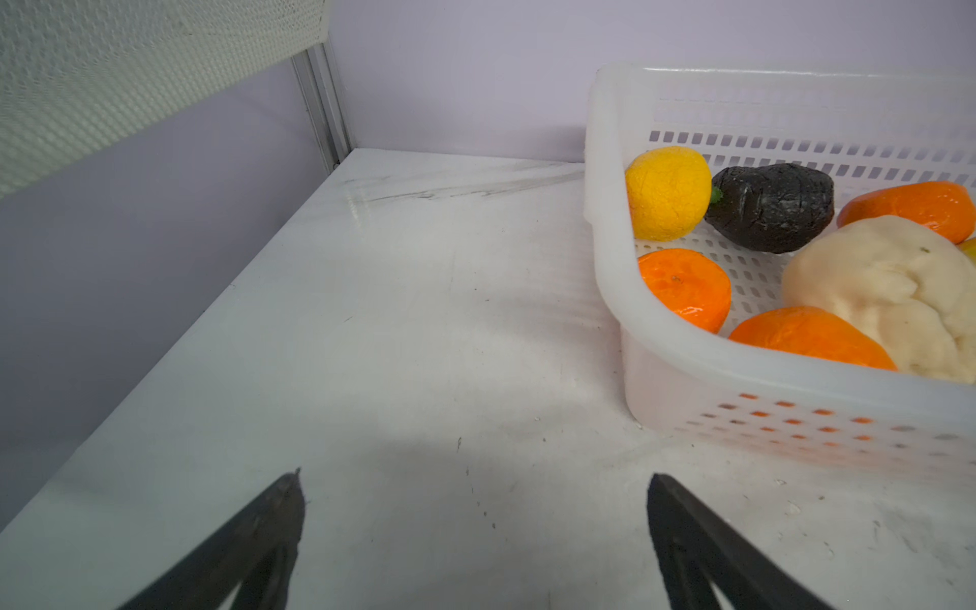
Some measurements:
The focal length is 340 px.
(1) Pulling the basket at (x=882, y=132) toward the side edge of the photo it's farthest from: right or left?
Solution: left
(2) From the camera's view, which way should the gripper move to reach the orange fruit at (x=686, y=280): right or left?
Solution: right
